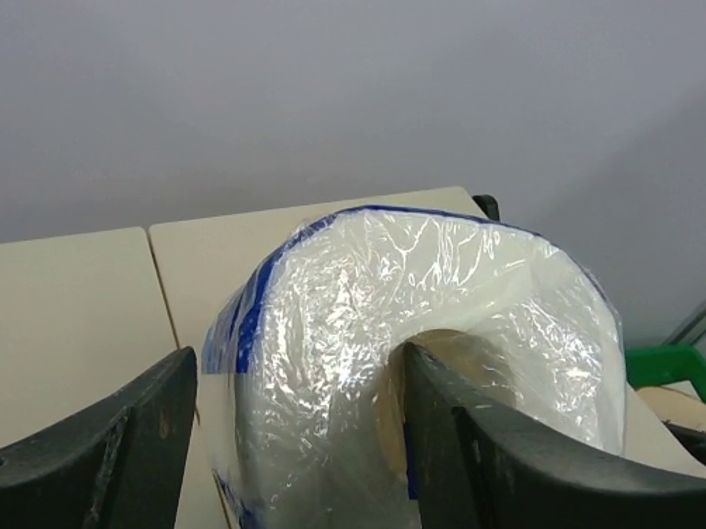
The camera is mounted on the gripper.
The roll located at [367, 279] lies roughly 3 cm from the fingertips.
